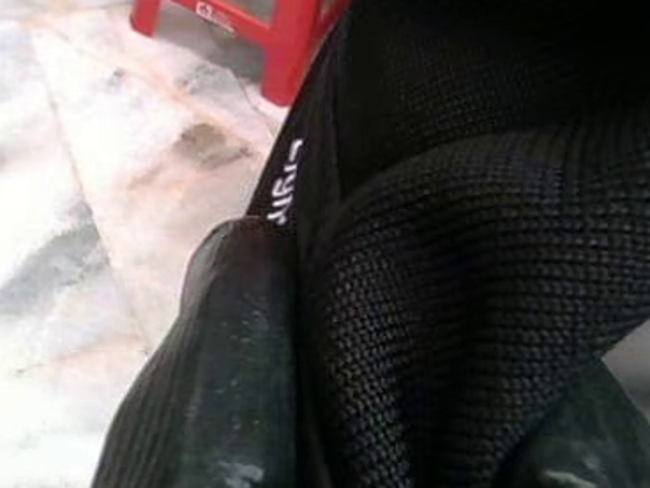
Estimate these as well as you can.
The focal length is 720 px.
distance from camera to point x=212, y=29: 1286 mm
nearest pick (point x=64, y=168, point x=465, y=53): Point x=465, y=53
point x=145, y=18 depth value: 1212 mm
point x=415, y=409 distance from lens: 62 mm
